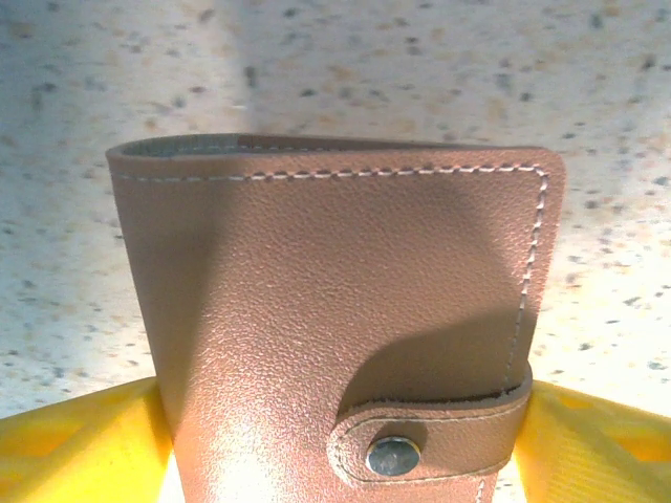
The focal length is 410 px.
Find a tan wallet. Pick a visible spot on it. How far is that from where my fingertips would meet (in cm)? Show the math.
Where the fingertips would meet: at (341, 400), depth ≈ 9.3 cm
Tan wallet: at (341, 290), depth ≈ 6.5 cm
Ahead = object depth − fingertip depth = 6.5 − 9.3 = -2.8 cm
Right of the fingertips ≈ 0.0 cm
Down from the fingertips ≈ -2.8 cm
Straight-line distance = √(ahead² + right² + down²) = √((-2.8)² + 0.0² + (-2.8)²) = 4.0 cm
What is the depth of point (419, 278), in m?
0.07
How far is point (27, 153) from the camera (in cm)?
9.5
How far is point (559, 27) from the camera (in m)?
0.08
